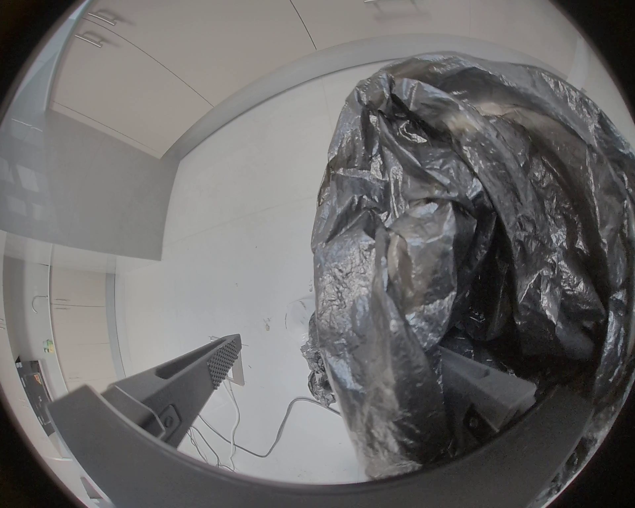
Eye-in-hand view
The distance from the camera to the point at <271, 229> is 37.3 centimetres.
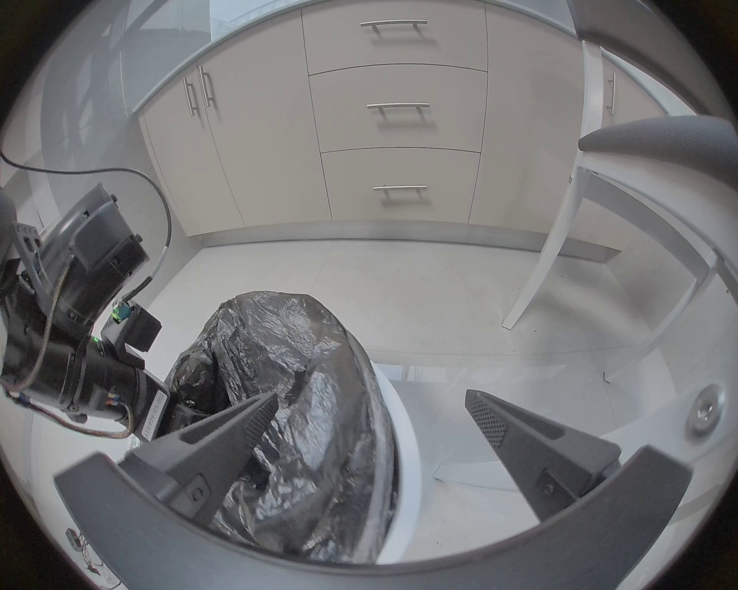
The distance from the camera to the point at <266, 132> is 44.7 centimetres.
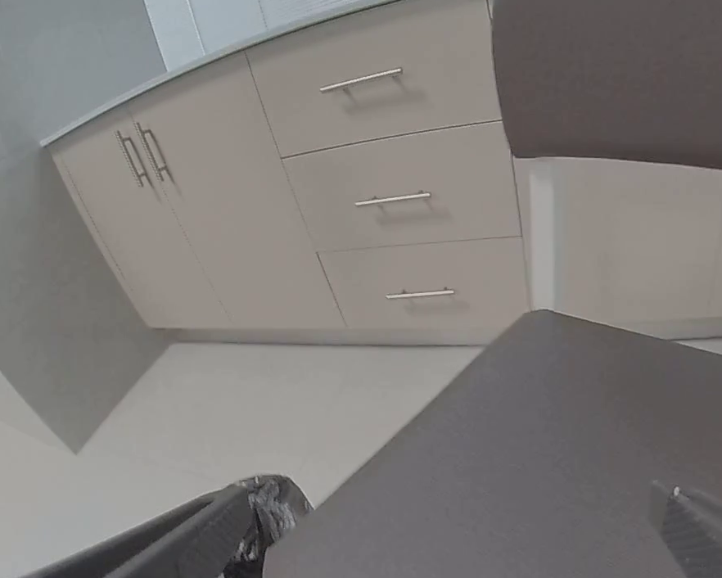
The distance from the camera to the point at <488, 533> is 23.8 centimetres.
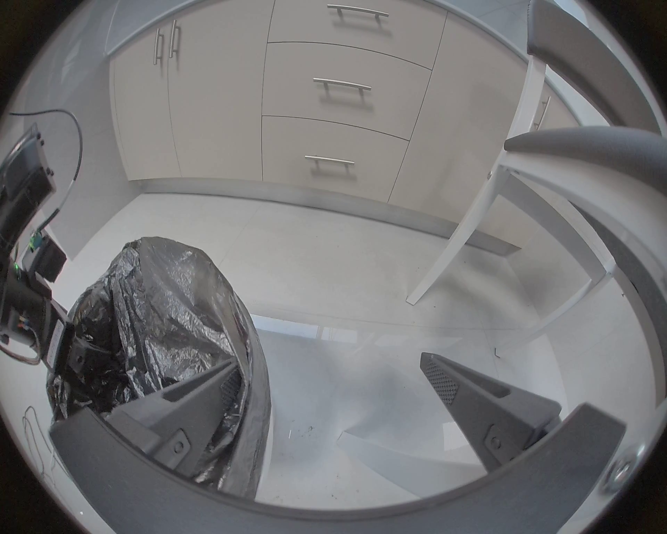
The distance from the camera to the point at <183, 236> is 49.6 centimetres.
